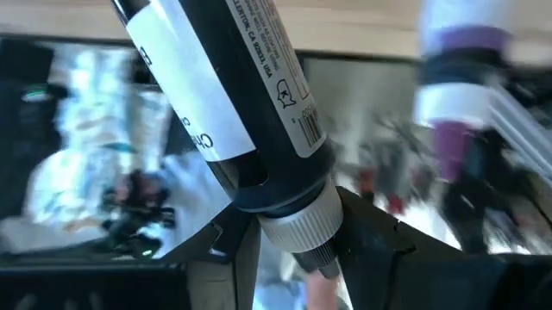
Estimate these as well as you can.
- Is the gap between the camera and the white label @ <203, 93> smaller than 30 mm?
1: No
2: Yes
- 1: No
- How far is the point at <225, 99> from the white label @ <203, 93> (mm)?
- 5 mm
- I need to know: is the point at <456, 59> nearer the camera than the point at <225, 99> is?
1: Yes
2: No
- 2: No
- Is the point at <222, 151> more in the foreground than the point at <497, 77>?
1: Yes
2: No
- 1: Yes
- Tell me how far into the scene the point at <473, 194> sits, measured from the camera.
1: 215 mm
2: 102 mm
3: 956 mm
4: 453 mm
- 4: 453 mm
